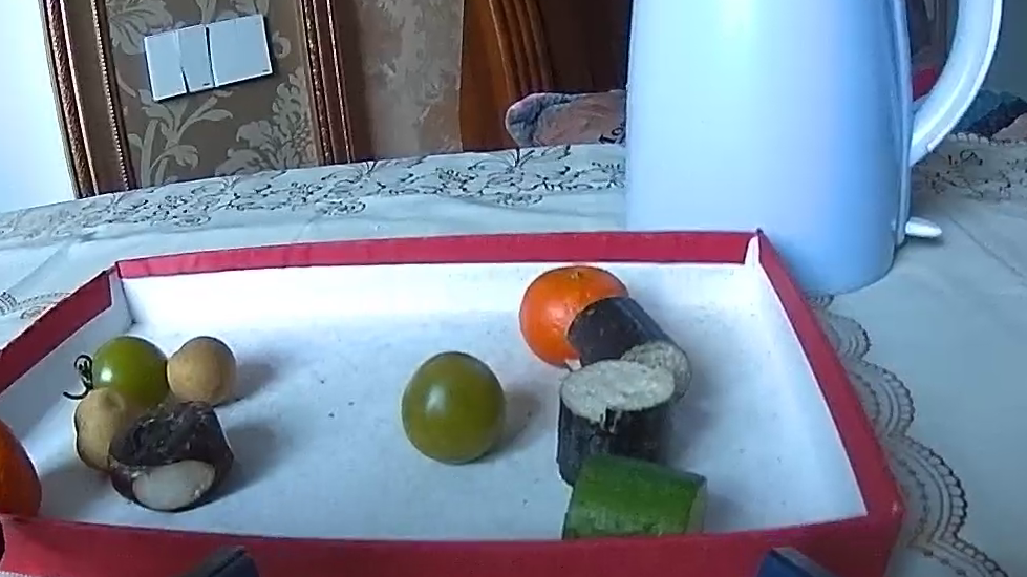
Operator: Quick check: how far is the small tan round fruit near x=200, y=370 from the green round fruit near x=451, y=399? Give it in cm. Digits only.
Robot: 11.1
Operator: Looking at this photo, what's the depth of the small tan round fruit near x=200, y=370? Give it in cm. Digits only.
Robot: 28.8
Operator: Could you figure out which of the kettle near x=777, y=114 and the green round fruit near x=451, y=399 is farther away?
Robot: kettle
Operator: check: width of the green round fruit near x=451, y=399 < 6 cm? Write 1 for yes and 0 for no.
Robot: 1
